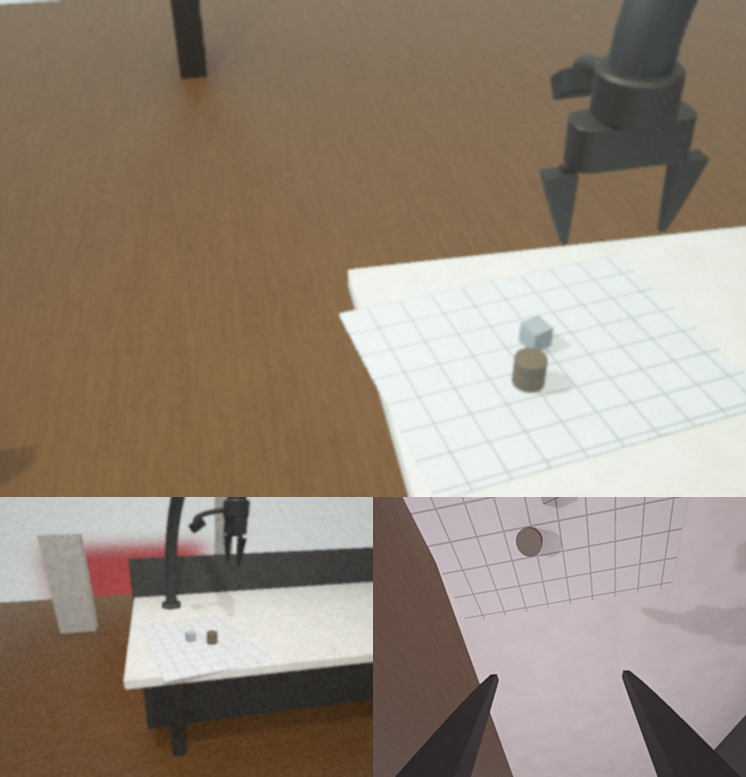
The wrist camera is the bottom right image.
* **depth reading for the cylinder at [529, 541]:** 10.0 in
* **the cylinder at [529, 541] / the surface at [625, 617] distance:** 9.1 in
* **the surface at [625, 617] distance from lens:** 14.5 in
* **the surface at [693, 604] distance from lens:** 14.2 in
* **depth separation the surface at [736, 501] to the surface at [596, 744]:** 14.6 in
